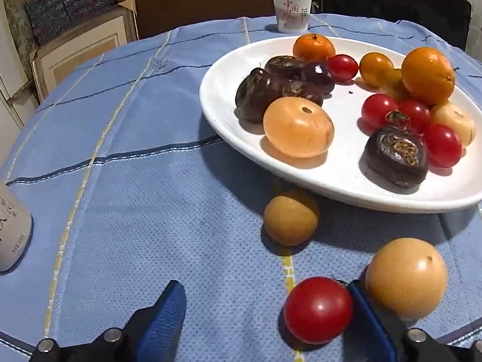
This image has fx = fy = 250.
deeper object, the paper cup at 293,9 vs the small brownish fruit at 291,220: paper cup
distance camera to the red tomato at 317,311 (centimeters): 9.2
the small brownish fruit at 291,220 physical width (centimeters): 2.8
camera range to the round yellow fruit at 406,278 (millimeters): 88
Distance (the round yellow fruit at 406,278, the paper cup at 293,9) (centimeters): 42.4
